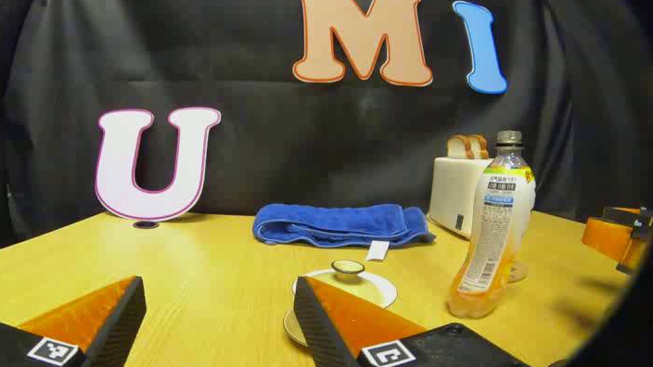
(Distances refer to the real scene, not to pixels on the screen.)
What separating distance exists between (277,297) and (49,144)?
59.9 centimetres

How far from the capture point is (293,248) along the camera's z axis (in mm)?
478

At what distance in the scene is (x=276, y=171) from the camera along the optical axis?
656mm

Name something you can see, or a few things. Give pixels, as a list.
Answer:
- lidded teacup [345,286]

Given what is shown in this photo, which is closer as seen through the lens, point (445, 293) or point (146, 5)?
point (445, 293)

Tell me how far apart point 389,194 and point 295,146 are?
260 millimetres

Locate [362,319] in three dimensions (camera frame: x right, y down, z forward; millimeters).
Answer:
(20, 66, 118)

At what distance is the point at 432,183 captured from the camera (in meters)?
0.713

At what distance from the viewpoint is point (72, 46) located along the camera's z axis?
1.369 ft

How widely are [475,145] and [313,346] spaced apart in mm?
591

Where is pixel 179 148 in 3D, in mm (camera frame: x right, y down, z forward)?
(-310, -82, 569)

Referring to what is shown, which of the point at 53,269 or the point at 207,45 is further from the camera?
the point at 207,45

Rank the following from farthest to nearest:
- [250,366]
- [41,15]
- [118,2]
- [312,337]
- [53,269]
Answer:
[118,2] > [41,15] > [53,269] > [250,366] > [312,337]

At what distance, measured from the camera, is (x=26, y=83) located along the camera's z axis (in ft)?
1.148

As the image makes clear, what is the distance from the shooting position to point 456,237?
55.1cm

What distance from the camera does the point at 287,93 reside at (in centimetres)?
61.3

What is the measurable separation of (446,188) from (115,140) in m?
0.732

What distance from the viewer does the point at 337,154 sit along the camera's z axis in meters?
0.668
